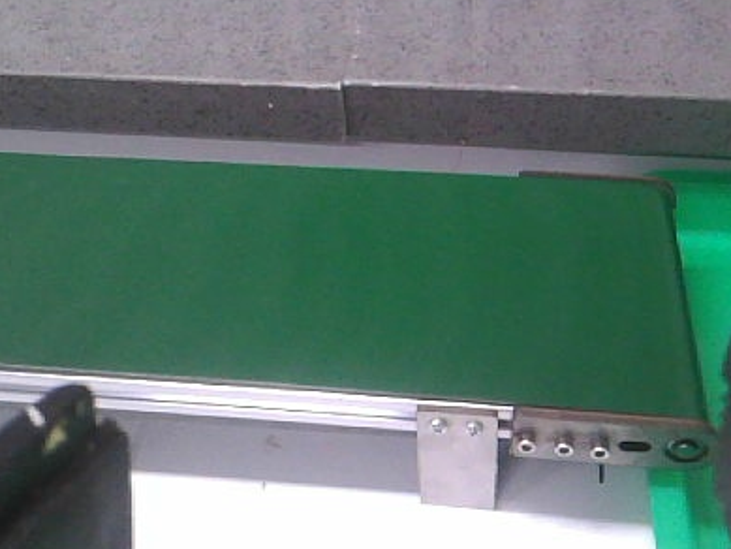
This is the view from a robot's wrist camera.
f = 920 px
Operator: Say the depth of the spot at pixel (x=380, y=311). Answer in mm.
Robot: 421 mm
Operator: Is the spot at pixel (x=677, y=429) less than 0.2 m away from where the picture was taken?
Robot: no
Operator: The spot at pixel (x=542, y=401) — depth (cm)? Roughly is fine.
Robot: 38 cm
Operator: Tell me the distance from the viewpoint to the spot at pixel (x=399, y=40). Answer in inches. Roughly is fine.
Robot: 22 in
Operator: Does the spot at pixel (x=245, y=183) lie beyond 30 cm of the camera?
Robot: yes
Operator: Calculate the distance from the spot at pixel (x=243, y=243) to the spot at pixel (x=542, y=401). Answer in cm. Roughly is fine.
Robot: 17 cm
